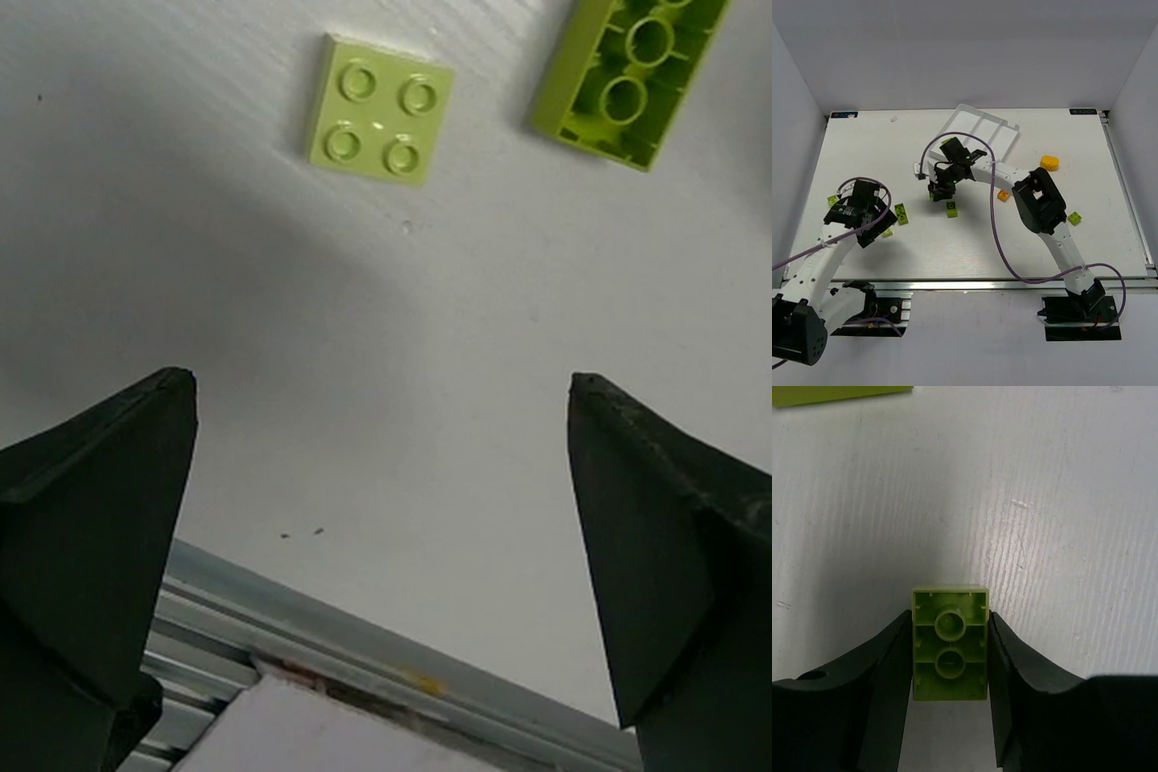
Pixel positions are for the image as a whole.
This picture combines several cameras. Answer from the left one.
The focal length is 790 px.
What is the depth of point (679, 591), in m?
0.087
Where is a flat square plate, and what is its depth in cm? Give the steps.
Position in the image: (382, 106)
Edge pixels: (313, 96), (442, 125)
Apparent size = sqrt((442 - 313)^2 + (125 - 96)^2) = 132 px
Physical size ≈ 3.4 cm
Depth = focal length * physical size / apparent size = 790 * 3.4 / 132 = 20.3 cm
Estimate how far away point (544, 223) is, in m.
0.244
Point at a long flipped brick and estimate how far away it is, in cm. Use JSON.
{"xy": [642, 29], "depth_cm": 21.2}
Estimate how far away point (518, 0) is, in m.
0.215
